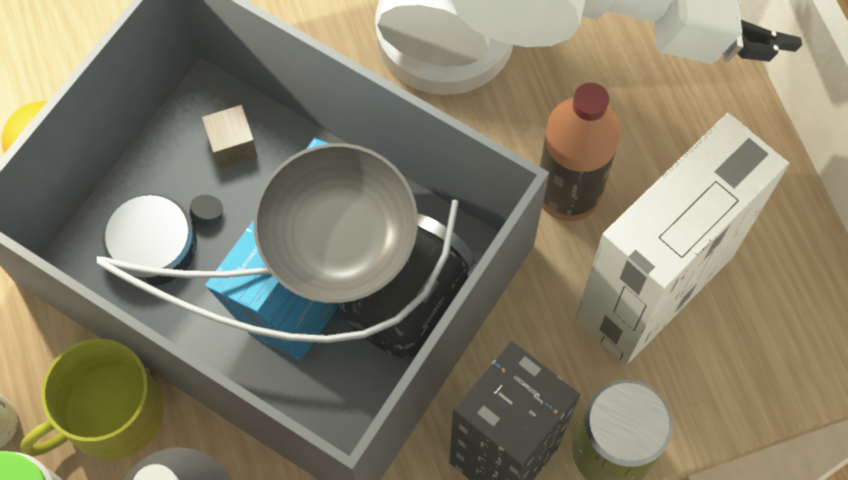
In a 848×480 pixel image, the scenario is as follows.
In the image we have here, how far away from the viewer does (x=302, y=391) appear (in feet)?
4.000

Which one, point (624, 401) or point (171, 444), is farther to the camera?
point (171, 444)

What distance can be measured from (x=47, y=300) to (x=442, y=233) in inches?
14.84

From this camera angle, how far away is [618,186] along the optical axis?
1.297 meters

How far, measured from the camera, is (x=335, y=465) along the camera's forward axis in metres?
1.058

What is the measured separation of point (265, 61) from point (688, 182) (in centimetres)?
43.0

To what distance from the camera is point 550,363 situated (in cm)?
123.1

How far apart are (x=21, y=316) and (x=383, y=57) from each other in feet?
1.428

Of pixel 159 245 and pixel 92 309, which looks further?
pixel 159 245

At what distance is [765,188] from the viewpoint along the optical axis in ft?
3.496

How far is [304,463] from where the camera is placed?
3.788 feet

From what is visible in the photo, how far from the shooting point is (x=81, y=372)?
1.210 m

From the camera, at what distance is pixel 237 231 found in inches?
50.31

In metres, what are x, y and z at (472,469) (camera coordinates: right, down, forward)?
(0.042, 0.199, 1.144)

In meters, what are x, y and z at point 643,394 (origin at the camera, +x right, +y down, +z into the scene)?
(0.184, 0.130, 1.107)

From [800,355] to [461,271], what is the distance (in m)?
0.330

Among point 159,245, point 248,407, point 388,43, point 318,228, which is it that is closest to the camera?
point 248,407

